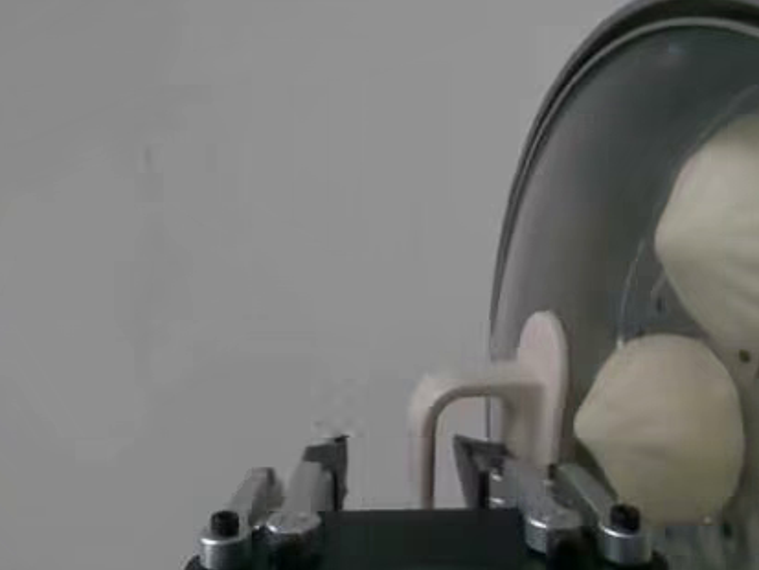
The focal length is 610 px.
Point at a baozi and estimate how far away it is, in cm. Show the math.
Pixel: (657, 423)
Edge pixels: (615, 351), (722, 504)
Span in the image = √((722 − 615)² + (504 − 351)²) = 187 px
Real span ≈ 7.1 cm
Distance from the camera = focal length × real span / span in the image = 610 × 7.1 / 187 = 23.2 cm
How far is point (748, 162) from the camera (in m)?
0.183
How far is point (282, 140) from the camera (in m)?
0.487
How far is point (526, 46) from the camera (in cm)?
48.6
